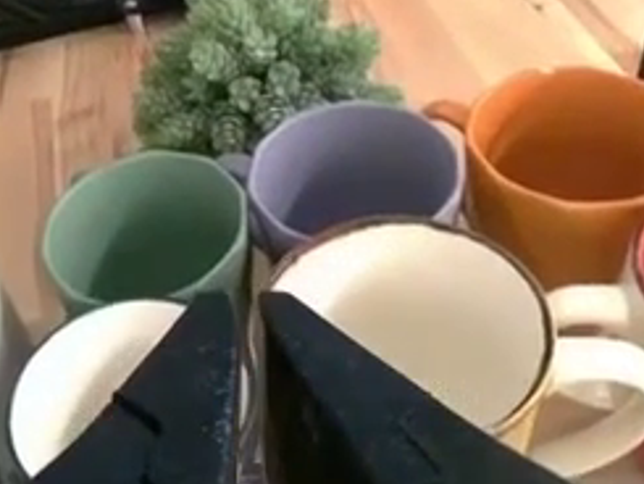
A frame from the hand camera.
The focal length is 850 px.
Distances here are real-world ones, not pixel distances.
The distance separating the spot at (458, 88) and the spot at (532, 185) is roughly 21.5 cm.
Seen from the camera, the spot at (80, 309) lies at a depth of 32.8 cm.
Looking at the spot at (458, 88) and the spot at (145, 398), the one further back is the spot at (458, 88).
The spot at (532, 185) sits 41.9 cm from the camera.
